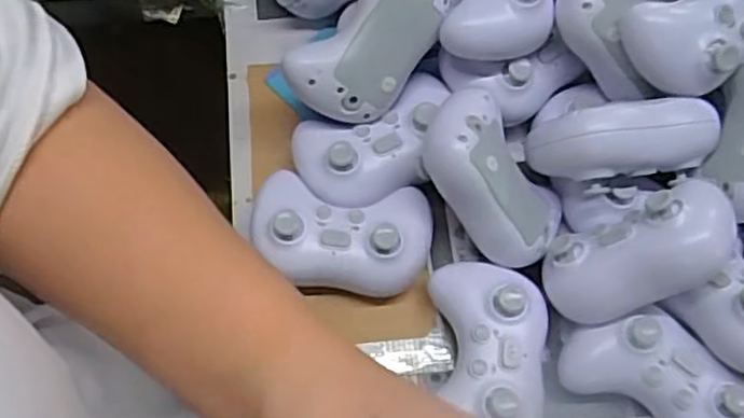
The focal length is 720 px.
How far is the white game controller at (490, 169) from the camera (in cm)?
43.7
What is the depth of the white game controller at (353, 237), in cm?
43.9
